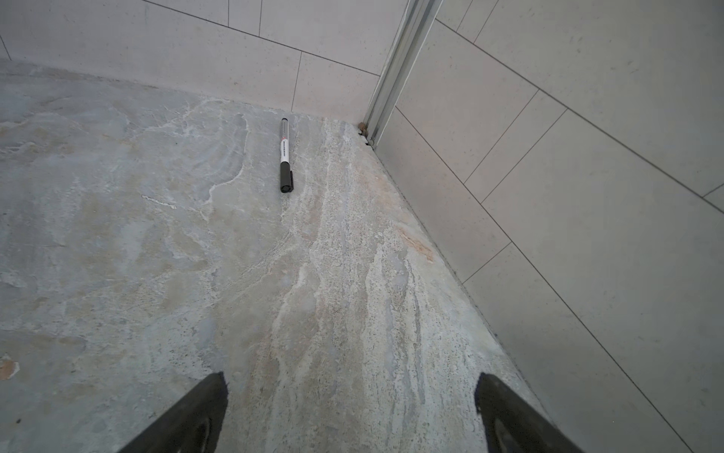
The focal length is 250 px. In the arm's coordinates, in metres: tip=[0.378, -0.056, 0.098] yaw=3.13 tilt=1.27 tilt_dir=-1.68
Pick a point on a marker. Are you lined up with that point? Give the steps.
Marker: pixel (285, 168)
Where the gripper would land, going straight down: (302, 433)
Offset right in the picture ≈ -0.055 m
Offset up in the picture ≈ 0.231 m
Picture right, in the arm's axes = (cos(yaw), sin(yaw)) = (cos(3.13), sin(3.13)) = (-1.000, 0.012)
Picture up, in the arm's axes = (-sin(yaw), cos(yaw)) = (-0.012, -1.000)
Move = offset right * picture right + offset up * picture up = -0.055 * (-1.000, 0.012) + 0.231 * (-0.012, -1.000) = (0.052, -0.232) m
New position = tip + move = (0.378, -0.056) + (0.052, -0.232) = (0.430, -0.288) m
Length of the move = sqrt(0.052^2 + (-0.232)^2) = 0.238 m
Lined up (within 0.02 m)? 0.238 >= 0.02, so no
